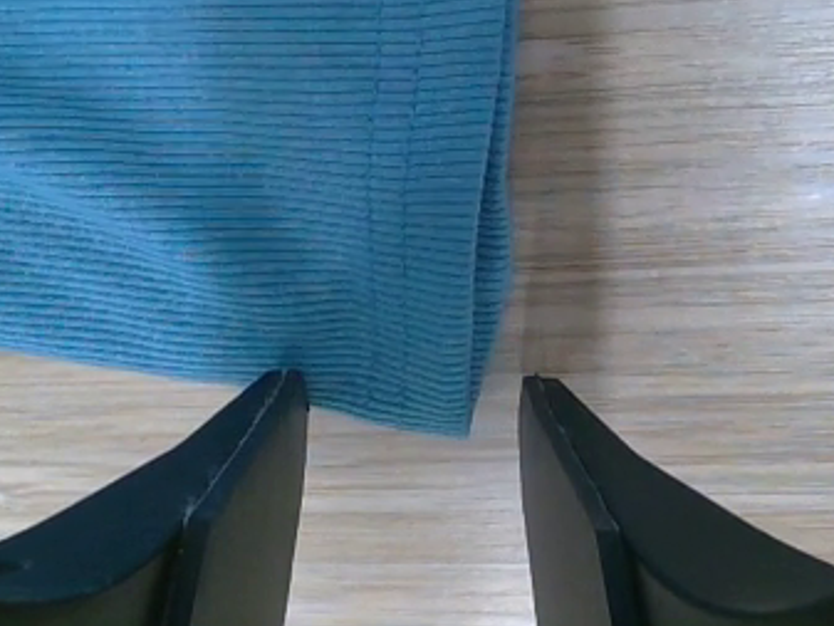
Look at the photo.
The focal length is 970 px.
the teal cloth near (70, 21) horizontal side vs hand = Left.
gripper approach offset of the teal cloth near (70, 21) = 0.031 m.
